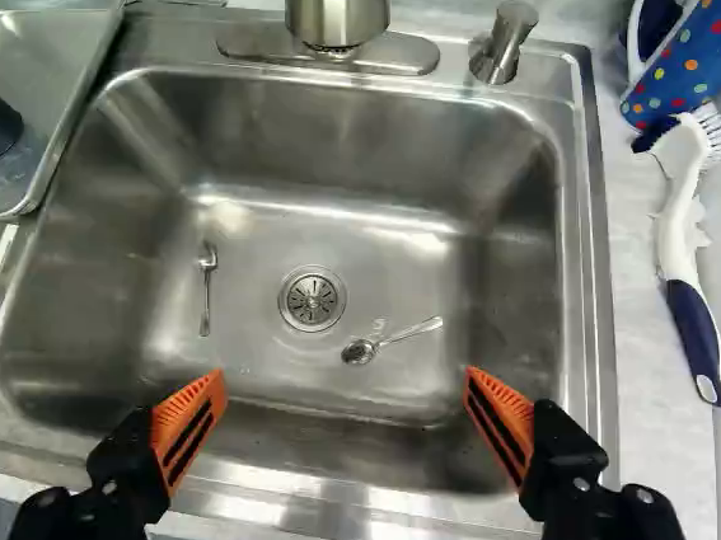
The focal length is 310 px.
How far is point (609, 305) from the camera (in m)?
0.285
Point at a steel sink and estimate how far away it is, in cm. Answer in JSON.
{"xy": [293, 231], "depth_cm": 52.7}
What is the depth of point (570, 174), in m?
0.318
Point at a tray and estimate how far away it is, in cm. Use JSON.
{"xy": [61, 64], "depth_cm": 35.7}
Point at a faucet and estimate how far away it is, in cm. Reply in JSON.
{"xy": [337, 15], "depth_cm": 13.8}
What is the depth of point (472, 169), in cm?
41.8
